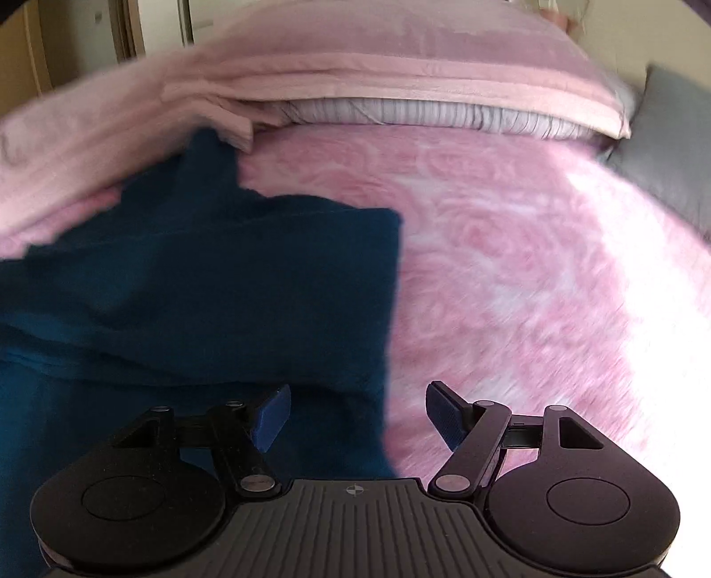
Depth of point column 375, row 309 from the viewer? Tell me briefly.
I'd estimate 24.4 centimeters.

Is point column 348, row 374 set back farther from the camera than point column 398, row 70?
nope

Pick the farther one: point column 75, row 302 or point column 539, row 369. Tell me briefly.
I'd go with point column 75, row 302.

